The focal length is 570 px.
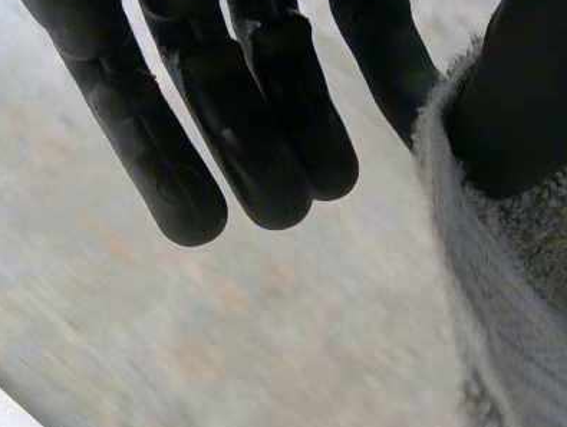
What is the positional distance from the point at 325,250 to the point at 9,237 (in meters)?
0.396

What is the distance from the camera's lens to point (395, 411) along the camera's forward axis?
690 millimetres

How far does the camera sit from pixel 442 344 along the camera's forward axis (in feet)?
2.293

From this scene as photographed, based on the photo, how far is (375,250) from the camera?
0.719 m

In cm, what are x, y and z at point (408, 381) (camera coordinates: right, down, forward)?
(15.8, 21.3, 69.5)

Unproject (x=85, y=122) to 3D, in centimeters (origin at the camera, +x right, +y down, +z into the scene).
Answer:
(-25.2, -11.5, 75.5)

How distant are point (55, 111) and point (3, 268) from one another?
0.208 m

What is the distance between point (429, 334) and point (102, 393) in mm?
414

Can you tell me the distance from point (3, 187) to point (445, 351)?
59.7cm

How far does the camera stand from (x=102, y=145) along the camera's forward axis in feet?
2.464

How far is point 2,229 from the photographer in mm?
741

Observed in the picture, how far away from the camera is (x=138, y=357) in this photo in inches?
28.13

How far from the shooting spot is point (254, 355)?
2.324ft

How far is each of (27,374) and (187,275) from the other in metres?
0.227

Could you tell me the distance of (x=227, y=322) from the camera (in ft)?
2.347

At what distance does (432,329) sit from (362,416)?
0.140 metres

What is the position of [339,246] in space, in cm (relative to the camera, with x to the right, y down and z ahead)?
(7.3, 4.3, 72.1)

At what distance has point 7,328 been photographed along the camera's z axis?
2.380 feet
